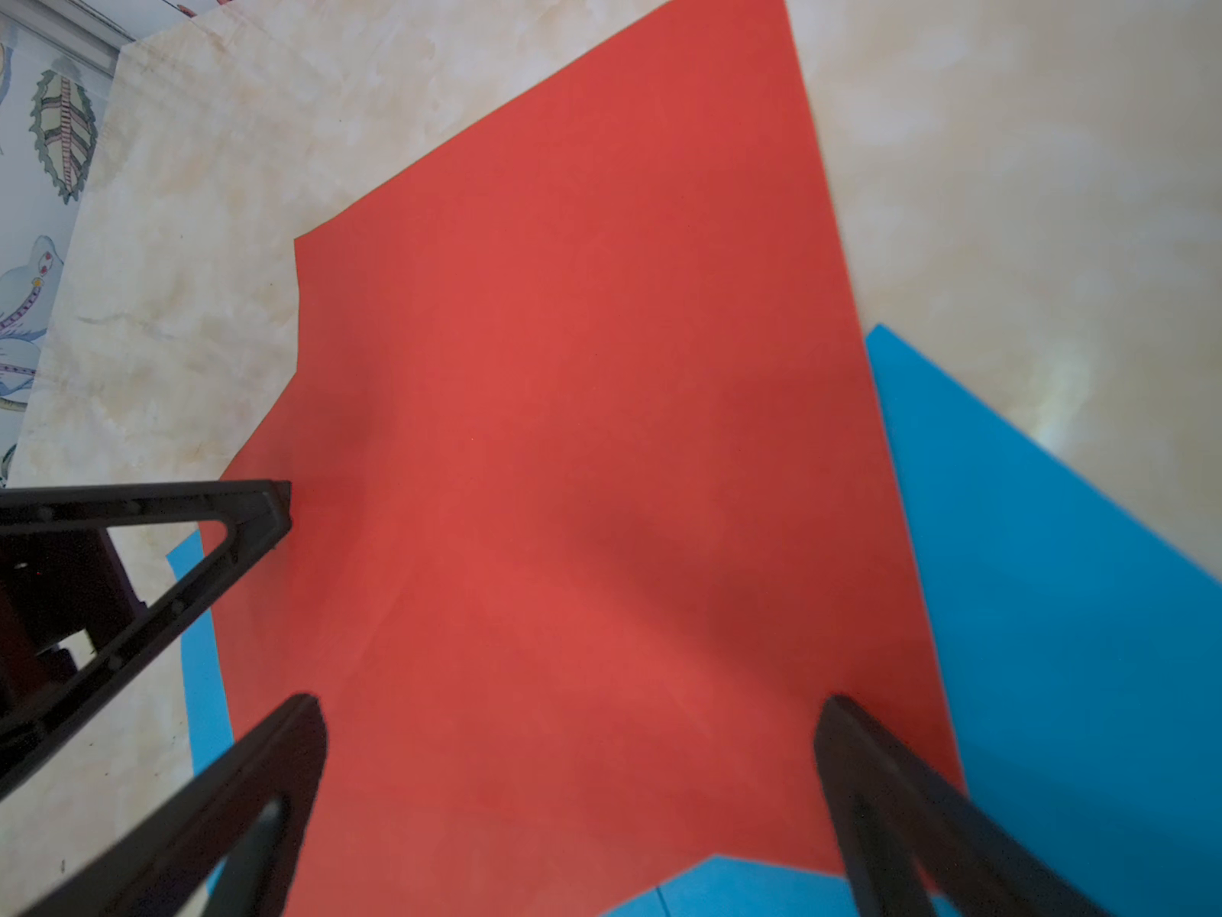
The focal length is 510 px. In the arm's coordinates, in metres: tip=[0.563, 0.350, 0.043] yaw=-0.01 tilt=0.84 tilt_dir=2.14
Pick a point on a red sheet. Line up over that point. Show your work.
Red sheet: pixel (583, 578)
Where the gripper would land: (631, 707)
Gap right in the picture ≈ -0.012 m
Gap up in the picture ≈ 0.026 m
Picture right, in the arm's axes = (cos(yaw), sin(yaw)) = (cos(-0.01), sin(-0.01)) = (1.000, -0.010)
Picture up, in the arm's axes = (-sin(yaw), cos(yaw)) = (0.010, 1.000)
Move = gap right * picture right + gap up * picture up = -0.012 * (1.000, -0.010) + 0.026 * (0.010, 1.000) = (-0.012, 0.026) m
Goal = tip + move = (0.563, 0.350) + (-0.012, 0.026) = (0.551, 0.376) m
Distance to move = sqrt((-0.012)^2 + 0.026^2) = 0.029 m
Lined up before moving (within 0.02 m)? 0.029 >= 0.02, so no
